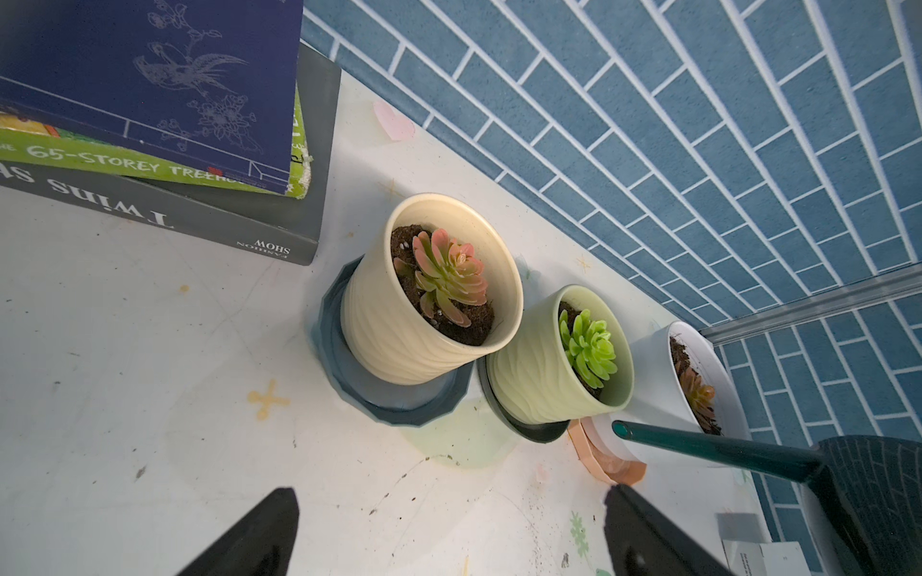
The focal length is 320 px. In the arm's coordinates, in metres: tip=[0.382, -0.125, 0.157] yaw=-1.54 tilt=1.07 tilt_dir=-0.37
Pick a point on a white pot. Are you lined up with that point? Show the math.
White pot: pixel (398, 346)
Where the gripper would land, going straight down: (314, 488)
Gap right in the picture ≈ 0.018 m
Gap up in the picture ≈ 0.070 m
Picture right, in the arm's axes = (cos(yaw), sin(yaw)) = (cos(-1.54), sin(-1.54)) = (0.031, -1.000)
Picture up, in the arm's axes = (-sin(yaw), cos(yaw)) = (1.000, 0.031)
Move = gap right × picture right + gap up × picture up = 0.018 × (0.031, -1.000) + 0.070 × (1.000, 0.031) = (0.071, -0.016) m
Goal = tip + move = (0.382, -0.125) + (0.071, -0.016) = (0.453, -0.141) m
Distance to move = √(0.071² + (-0.016)²) = 0.073 m
Lined up (within 0.02 m)? 0.073 ≥ 0.02, so no
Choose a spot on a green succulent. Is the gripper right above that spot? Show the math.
Green succulent: pixel (587, 346)
Where the gripper would land, going straight down: (314, 488)
Gap right in the picture ≈ 0.168 m
Gap up in the picture ≈ 0.093 m
Picture right, in the arm's axes = (cos(yaw), sin(yaw)) = (cos(-1.54), sin(-1.54)) = (0.031, -1.000)
Picture up, in the arm's axes = (-sin(yaw), cos(yaw)) = (1.000, 0.031)
Move = gap right × picture right + gap up × picture up = 0.168 × (0.031, -1.000) + 0.093 × (1.000, 0.031) = (0.098, -0.165) m
Goal = tip + move = (0.382, -0.125) + (0.098, -0.165) = (0.480, -0.290) m
Distance to move = √(0.098² + (-0.165)²) = 0.192 m
Lined up (within 0.02 m)? 0.192 ≥ 0.02, so no
